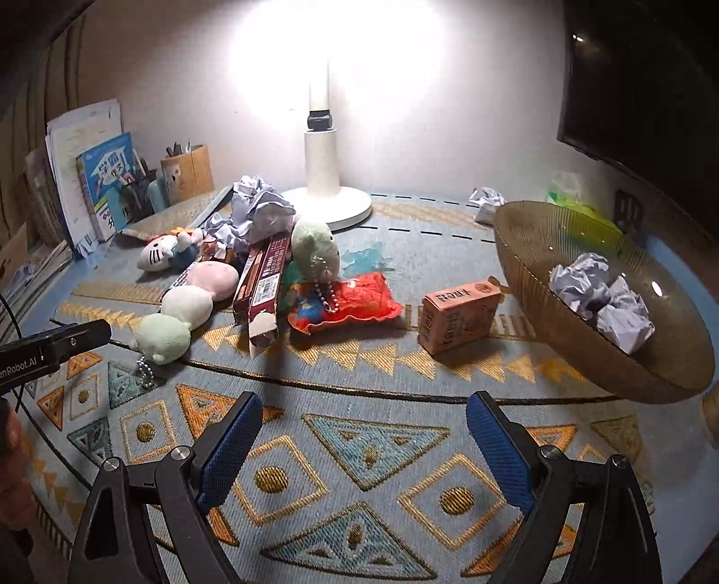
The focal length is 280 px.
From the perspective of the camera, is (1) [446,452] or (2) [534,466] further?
(1) [446,452]

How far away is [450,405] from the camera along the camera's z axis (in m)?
0.162

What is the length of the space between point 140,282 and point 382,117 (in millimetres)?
414

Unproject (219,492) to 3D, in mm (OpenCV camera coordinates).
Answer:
(-43, 52, 63)

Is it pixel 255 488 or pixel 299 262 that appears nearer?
pixel 255 488

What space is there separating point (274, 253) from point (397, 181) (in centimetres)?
30.4

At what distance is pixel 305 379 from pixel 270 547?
0.109 m

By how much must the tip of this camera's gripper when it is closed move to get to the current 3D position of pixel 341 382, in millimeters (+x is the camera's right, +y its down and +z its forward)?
(-15, 4, 46)

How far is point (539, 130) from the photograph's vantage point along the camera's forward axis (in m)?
0.303

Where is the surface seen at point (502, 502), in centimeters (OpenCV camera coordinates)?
(7.7, 10.1, 11.3)

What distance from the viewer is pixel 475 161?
14.60 inches

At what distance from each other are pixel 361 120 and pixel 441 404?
0.414 meters

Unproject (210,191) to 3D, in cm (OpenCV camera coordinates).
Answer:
(-27.7, -23.2, 41.1)

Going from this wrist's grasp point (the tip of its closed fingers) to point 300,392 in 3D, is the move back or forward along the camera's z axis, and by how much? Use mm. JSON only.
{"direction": "forward", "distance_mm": 39}

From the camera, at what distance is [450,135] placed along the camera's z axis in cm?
35.0

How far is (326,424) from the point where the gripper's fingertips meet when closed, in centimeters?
4.1

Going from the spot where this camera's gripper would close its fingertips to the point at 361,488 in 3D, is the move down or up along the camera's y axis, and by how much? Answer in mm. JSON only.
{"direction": "down", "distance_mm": 52}

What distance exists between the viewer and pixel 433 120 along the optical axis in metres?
0.338

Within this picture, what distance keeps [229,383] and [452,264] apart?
23.7 cm

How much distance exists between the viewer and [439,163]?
0.386 m

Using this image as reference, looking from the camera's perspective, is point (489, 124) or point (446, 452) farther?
point (489, 124)

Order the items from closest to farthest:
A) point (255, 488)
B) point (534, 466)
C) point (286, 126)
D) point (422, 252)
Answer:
1. point (534, 466)
2. point (255, 488)
3. point (422, 252)
4. point (286, 126)

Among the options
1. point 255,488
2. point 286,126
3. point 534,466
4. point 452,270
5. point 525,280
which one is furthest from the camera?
point 286,126

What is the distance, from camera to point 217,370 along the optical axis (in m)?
0.178

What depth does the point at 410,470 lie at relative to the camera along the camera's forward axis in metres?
0.133

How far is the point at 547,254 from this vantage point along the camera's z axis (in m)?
0.269

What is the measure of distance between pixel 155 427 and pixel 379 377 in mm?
161
